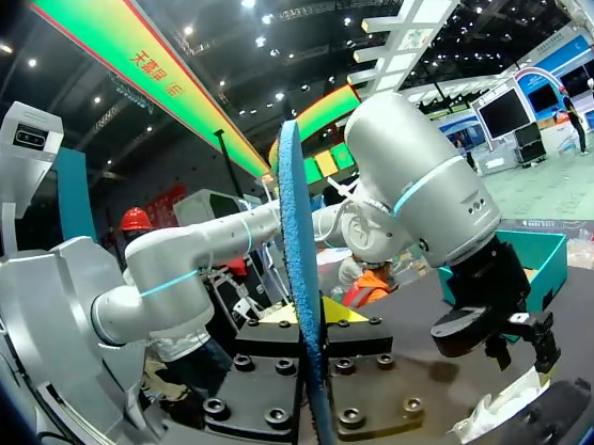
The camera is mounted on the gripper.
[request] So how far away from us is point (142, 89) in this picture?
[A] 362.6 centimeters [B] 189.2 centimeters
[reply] A
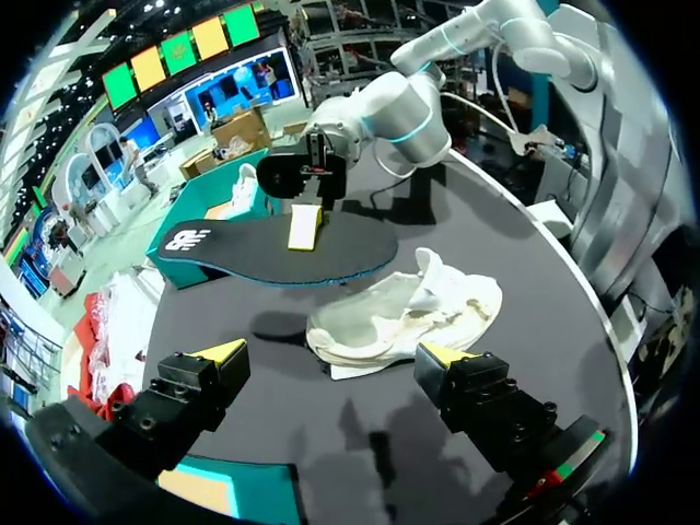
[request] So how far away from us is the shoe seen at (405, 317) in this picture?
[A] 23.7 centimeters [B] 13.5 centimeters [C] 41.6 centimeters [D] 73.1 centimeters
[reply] A
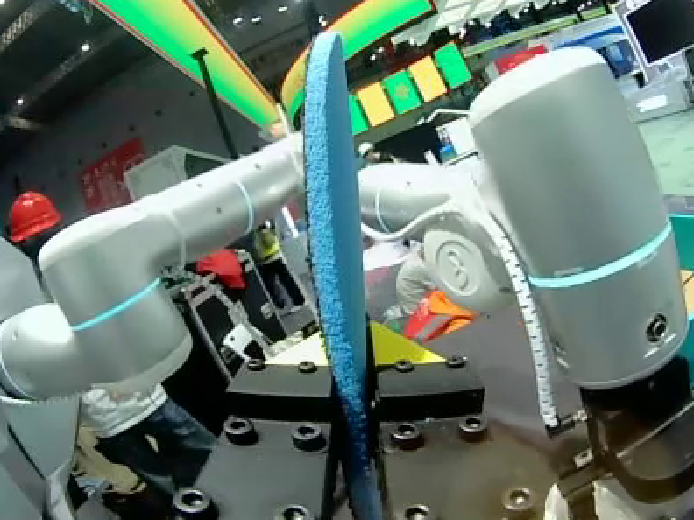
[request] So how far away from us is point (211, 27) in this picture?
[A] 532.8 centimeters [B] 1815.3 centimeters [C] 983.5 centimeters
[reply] A
